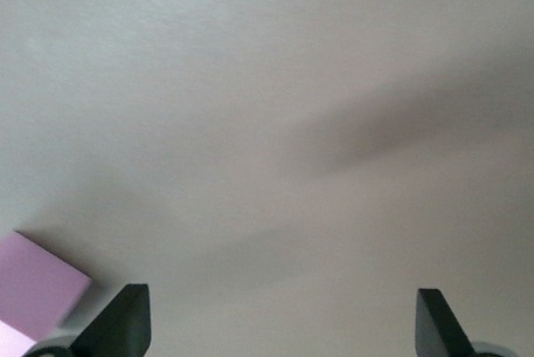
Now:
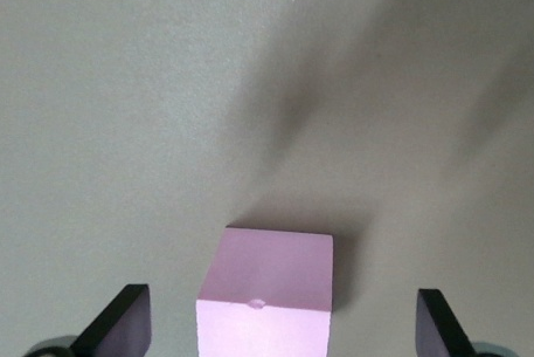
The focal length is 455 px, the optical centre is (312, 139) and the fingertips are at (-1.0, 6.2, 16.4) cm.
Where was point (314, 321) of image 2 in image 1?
[21, 343]
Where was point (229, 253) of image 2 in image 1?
[1, 256]
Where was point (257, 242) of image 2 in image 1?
[29, 257]
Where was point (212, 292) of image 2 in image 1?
out of view
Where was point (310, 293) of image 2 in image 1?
[34, 320]
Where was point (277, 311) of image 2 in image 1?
[0, 325]
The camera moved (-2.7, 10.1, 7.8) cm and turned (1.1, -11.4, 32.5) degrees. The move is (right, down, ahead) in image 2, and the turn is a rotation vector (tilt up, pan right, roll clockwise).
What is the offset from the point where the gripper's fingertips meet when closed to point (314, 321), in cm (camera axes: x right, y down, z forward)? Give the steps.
In image 1: (21, 343)
Lens distortion: small
Corrected for the turn = (21, 343) rotated by (-1.1, 11.4, -32.5) degrees = (271, 431)
Disparity in y = 431 - 321 = 110 px
Pixels from centre = 431 - 139 = 292 px
Depth = (focal length · move down - pixels from centre · move ahead) / disparity = (455 · 10.1 - 292 · 7.8) / 110 = (4595.5 - 2277.6) / 110 = 2317.9 / 110 = 21.1 cm
Right of the camera = (x - centre x) · depth / focal length = (314 - 312) · 21.1 / 455 = 0.1 cm
Down from the camera = (y - centre y) · depth / focal length = (321 - 139) · 21.1 / 455 = 8.4 cm
Offset = (right, down, depth) - fingertips = (0.1, 8.4, 21.1) - (-1.0, 6.2, 16.4) = (1.1, 2.2, 4.7) cm
Between the fingers? no
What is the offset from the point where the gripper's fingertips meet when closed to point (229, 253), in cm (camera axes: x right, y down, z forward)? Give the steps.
In image 1: (1, 256)
Lens distortion: small
Corrected for the turn = (1, 256) rotated by (-1.1, 11.4, -32.5) degrees = (214, 368)
Disparity in y = 368 - 253 = 115 px
Pixels from centre = 368 - 139 = 229 px
Depth = (focal length · move down - pixels from centre · move ahead) / disparity = (455 · 10.1 - 229 · 7.8) / 115 = (4595.5 - 1786.2) / 115 = 2809.3 / 115 = 24.4 cm
Right of the camera = (x - centre x) · depth / focal length = (229 - 312) · 24.4 / 455 = -4.5 cm
Down from the camera = (y - centre y) · depth / focal length = (253 - 139) · 24.4 / 455 = 6.1 cm
Offset = (right, down, depth) - fingertips = (-4.5, 6.1, 24.4) - (-1.0, 6.2, 16.4) = (-3.5, -0.1, 8.0) cm
Between the fingers? no
